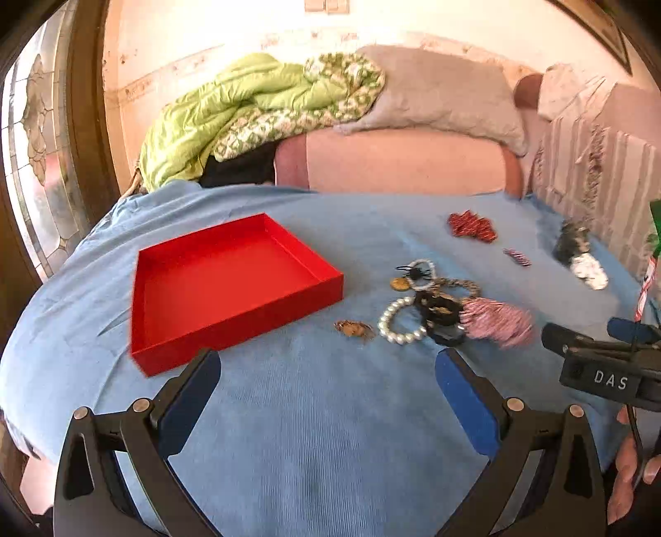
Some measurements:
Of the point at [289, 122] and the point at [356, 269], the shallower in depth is the point at [356, 269].
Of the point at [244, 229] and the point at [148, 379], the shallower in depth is the point at [148, 379].
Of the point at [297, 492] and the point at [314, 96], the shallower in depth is the point at [297, 492].
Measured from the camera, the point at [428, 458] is 138 mm away.
